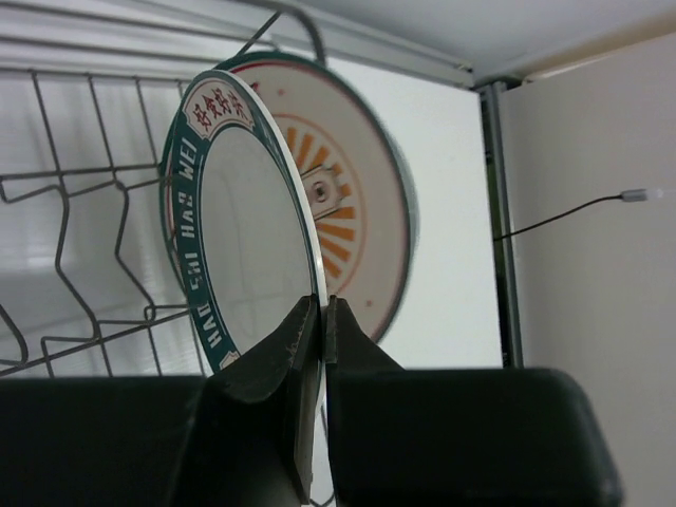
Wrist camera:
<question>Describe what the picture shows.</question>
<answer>A black gripper is at the edge of a white plate with a dark green lettered rim, in front of another plate with an orange pattern, beside a metal wire rack.</answer>
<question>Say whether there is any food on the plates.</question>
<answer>No, there isn't any.</answer>
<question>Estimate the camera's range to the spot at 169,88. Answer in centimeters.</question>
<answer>31.3 cm</answer>
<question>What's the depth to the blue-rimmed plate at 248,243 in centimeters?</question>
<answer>20.0 cm</answer>
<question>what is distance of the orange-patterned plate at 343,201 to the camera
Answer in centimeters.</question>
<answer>23.1 cm</answer>
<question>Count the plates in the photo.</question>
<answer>Two</answer>
